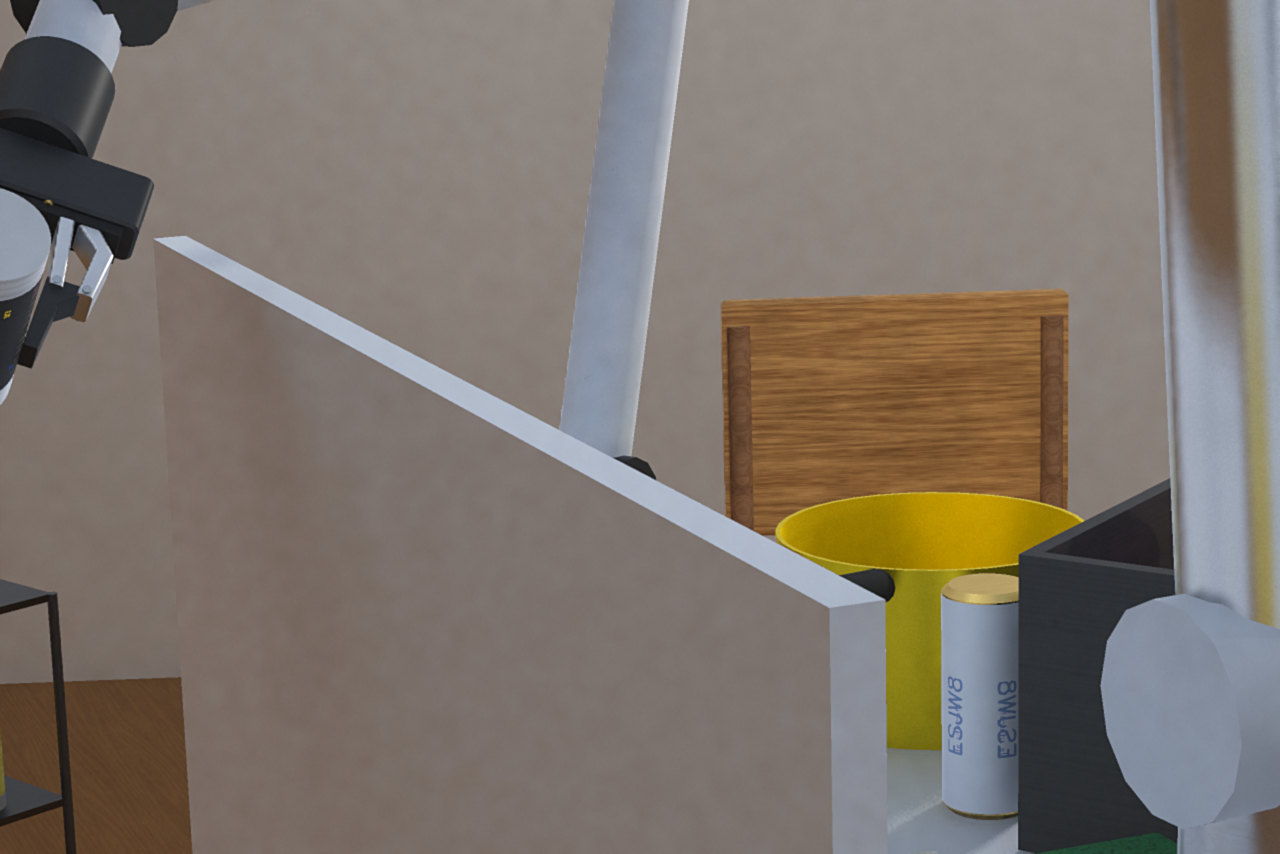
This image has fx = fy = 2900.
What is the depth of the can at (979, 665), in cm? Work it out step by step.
Real span ~ 14.0 cm
Opposite edges: (979, 574), (979, 819)
Apparent span = 819 - 574 = 245 px
Depth = focal length * real span / apparent span = 2900 * 14.0 / 245 = 165.7 cm
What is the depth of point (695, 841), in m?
1.050
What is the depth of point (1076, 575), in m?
1.558
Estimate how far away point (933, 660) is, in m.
1.767
